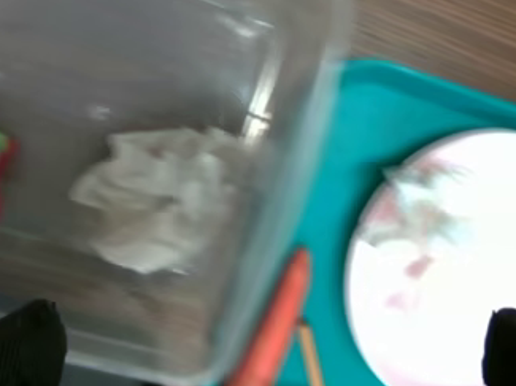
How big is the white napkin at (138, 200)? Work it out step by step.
Real size: about 8.7 cm
Opposite edges: (75, 200), (231, 200)
Size in pixels = 231 - 75 = 156 px
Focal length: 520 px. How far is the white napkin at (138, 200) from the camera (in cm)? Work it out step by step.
Depth = focal length * real size / size in pixels = 520 * 8.7 / 156 = 29.0 cm
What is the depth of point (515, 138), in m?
0.31
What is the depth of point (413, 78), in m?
0.31
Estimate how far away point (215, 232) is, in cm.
29.5
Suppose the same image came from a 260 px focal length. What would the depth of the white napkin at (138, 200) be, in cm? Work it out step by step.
Depth = focal length * real size / size in pixels = 260 * 8.7 / 156 = 14.5 cm
